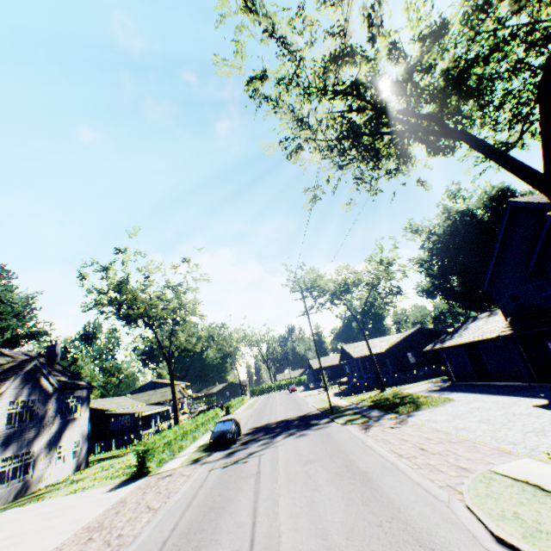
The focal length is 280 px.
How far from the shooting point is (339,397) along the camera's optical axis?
36.2 metres

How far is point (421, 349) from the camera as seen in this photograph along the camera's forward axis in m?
40.6

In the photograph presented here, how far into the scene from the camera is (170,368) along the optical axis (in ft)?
115

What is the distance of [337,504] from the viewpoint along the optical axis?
26.9 feet

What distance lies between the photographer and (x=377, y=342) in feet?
145

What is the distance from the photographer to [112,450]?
3309cm

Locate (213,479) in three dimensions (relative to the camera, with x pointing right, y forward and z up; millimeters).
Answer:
(-3016, 13312, -9839)

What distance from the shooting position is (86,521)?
37.5 ft

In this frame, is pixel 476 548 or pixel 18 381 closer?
pixel 476 548

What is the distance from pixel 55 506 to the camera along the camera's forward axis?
14.6 meters

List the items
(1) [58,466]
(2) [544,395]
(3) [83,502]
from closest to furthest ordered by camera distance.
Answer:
1. (3) [83,502]
2. (2) [544,395]
3. (1) [58,466]

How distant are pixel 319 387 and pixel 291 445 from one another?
49.6 meters

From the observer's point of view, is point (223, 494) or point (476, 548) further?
point (223, 494)

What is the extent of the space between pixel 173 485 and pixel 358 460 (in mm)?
9187

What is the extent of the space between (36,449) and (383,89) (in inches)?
1240

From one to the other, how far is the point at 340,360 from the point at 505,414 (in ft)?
123

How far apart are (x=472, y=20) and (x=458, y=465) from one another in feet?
46.6

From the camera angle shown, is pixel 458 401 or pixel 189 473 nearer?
pixel 189 473

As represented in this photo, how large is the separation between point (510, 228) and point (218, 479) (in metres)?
23.0

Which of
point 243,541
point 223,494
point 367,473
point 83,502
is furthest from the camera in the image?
point 83,502

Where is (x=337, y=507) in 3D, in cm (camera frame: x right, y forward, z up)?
(182, 804, -677)

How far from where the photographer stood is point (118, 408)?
3888 cm

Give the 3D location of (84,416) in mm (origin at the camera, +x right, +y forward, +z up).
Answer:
(-18246, 26359, -13468)
